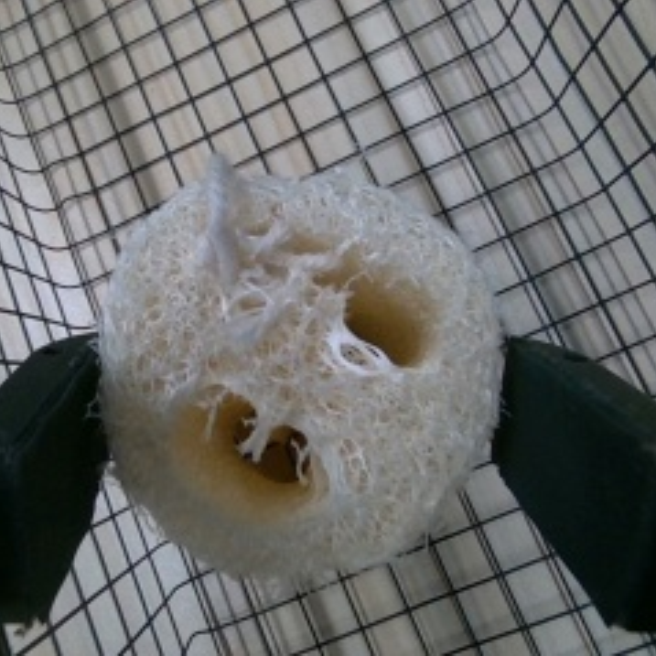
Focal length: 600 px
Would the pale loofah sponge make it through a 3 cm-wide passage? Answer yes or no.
No.

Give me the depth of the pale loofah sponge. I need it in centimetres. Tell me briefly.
Close to 7.3 cm.

